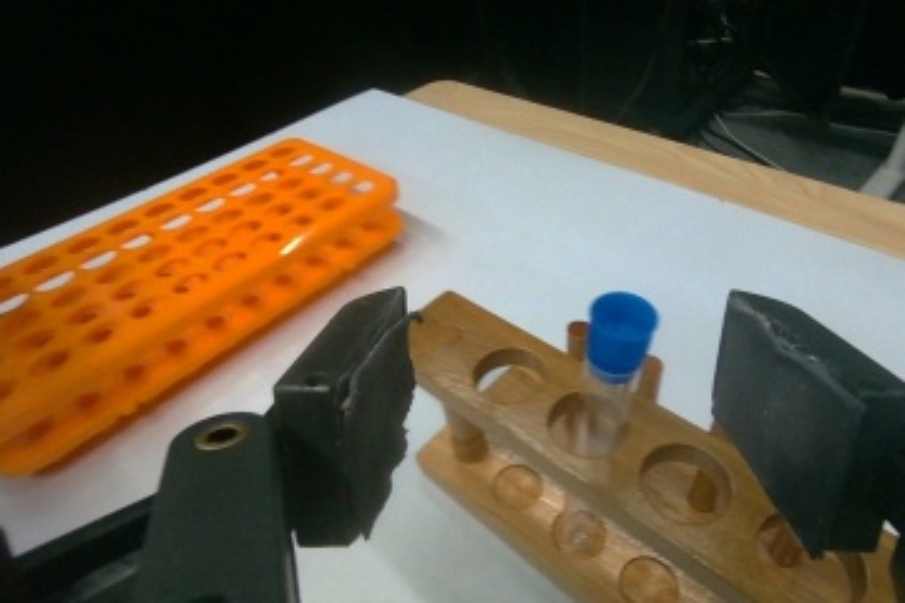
[request] To push the blue cap at (x=622, y=325) off the nearer of the photo's left and right edges, which side of it do I poke, left or right?
[reply] Left
[request] Moving sideways at a steady speed, the wooden tube rack at (x=692, y=541) would exit the picture slowest by heading which way, right or left?
[reply] Left
